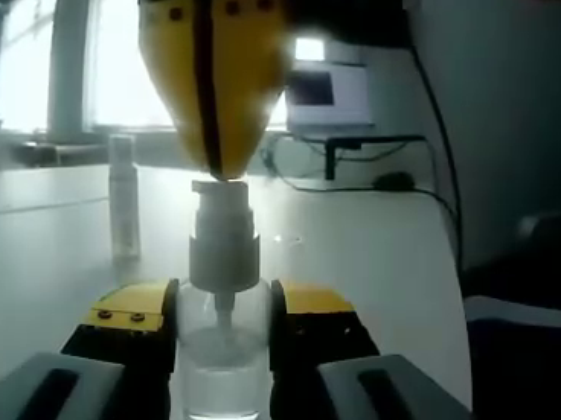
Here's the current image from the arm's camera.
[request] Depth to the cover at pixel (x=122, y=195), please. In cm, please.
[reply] 29.3 cm
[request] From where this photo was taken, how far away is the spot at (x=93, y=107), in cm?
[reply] 216.4 cm
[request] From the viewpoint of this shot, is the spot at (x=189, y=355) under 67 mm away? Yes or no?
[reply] no
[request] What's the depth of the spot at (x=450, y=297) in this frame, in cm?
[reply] 24.2 cm
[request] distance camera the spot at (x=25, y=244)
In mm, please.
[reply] 292 mm
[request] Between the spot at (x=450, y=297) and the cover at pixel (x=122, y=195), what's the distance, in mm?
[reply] 323 mm
